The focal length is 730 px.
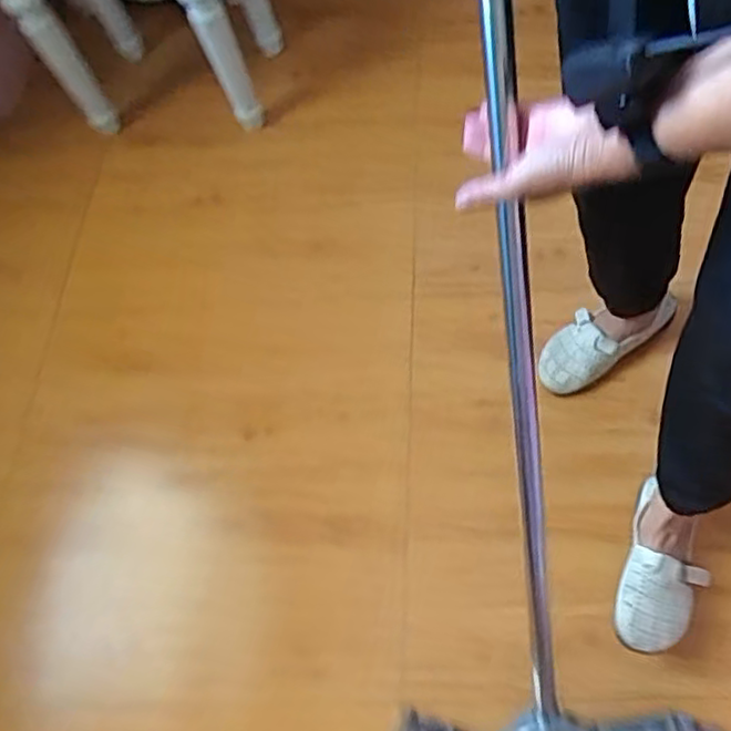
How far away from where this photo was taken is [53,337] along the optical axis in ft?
4.237

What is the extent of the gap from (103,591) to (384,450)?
18.25 inches

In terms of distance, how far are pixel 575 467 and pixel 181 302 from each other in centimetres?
73.4

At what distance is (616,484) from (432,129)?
0.789 metres

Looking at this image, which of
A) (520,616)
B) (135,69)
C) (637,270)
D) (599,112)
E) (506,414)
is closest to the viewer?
(599,112)

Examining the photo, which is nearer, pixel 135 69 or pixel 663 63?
pixel 663 63

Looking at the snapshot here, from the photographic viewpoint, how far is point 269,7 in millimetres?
1499

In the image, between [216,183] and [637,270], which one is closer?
[637,270]

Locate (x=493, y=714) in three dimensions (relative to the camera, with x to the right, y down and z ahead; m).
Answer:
(0.160, 0.432, 0.886)

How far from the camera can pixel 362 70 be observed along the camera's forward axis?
1.508 metres

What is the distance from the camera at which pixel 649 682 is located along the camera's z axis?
2.905ft

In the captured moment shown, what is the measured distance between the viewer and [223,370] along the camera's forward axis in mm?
1236

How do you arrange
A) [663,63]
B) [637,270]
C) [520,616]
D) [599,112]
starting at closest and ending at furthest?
1. [663,63]
2. [599,112]
3. [637,270]
4. [520,616]

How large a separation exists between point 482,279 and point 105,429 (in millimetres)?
659

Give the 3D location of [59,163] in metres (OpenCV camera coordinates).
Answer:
(-0.566, -0.381, 1.477)

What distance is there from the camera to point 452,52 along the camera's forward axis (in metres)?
1.450

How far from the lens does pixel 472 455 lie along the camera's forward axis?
1.064 meters

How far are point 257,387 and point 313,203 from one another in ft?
1.220

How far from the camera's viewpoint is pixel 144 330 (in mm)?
1302

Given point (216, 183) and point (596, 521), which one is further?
point (216, 183)

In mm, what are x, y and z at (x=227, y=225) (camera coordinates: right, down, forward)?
(-240, -251, 1362)

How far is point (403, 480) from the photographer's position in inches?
41.54

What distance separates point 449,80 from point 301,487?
86.3 cm
